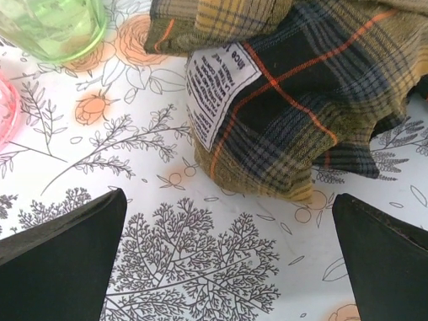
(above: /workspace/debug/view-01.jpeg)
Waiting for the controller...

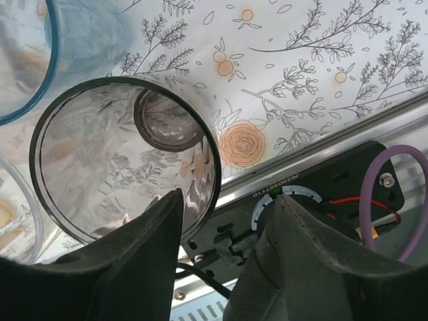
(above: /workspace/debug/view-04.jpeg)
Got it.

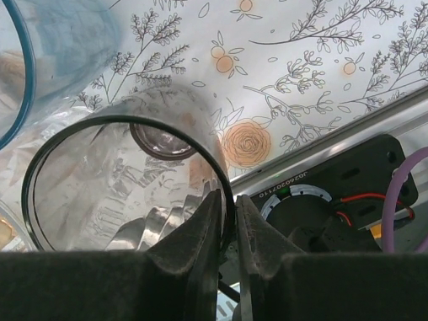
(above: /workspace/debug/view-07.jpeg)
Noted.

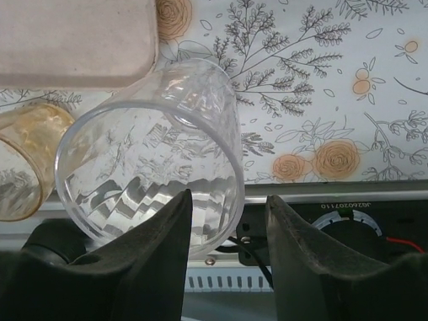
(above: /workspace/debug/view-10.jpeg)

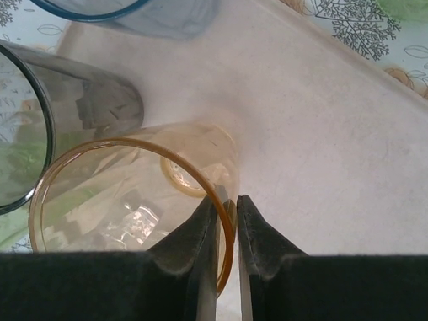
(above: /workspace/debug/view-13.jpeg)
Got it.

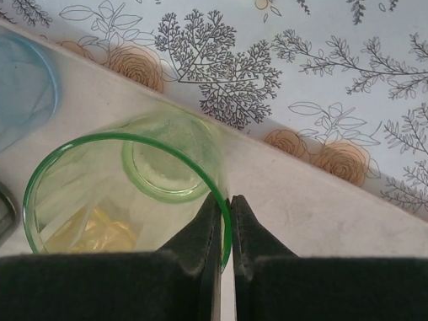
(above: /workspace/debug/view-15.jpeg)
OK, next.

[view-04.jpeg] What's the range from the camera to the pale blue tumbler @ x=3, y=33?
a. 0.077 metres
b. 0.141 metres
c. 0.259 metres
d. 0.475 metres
c.
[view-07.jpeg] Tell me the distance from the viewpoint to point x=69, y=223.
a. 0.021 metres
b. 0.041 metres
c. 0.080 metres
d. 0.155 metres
d.
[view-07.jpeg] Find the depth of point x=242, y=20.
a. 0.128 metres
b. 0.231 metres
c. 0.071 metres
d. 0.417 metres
b.
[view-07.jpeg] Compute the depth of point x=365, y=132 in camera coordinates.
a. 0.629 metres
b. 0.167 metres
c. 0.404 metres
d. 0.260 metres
d.
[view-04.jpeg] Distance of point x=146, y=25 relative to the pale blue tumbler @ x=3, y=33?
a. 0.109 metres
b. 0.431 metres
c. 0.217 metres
a.
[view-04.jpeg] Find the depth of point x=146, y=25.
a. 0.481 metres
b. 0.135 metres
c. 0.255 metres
c.
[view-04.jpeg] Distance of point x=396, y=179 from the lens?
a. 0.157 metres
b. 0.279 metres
b.
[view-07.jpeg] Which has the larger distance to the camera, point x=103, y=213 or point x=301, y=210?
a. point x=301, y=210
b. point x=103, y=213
a.
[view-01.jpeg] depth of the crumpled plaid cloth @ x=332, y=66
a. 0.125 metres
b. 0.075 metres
a.
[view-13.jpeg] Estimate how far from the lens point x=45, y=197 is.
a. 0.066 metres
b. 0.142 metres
b.
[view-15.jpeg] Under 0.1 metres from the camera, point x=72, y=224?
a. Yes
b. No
b.
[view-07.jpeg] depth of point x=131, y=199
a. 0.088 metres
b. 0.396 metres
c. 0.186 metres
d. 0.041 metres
c.
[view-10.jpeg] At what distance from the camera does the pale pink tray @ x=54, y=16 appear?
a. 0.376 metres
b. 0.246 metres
b.
